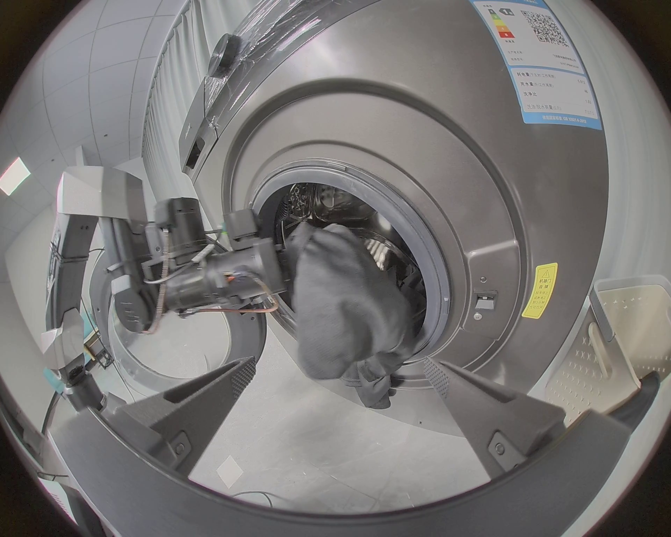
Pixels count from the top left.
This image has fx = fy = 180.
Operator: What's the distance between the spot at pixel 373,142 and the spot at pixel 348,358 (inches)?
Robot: roughly 7.1 inches
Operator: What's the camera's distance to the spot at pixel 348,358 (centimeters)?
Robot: roughly 14.7 centimeters
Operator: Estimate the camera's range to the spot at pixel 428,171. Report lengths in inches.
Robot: roughly 4.5 inches
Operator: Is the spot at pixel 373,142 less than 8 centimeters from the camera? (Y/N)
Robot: N
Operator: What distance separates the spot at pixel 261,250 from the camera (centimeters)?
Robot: roughly 15.5 centimeters
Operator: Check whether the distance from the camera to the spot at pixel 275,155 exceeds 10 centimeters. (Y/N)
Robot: Y
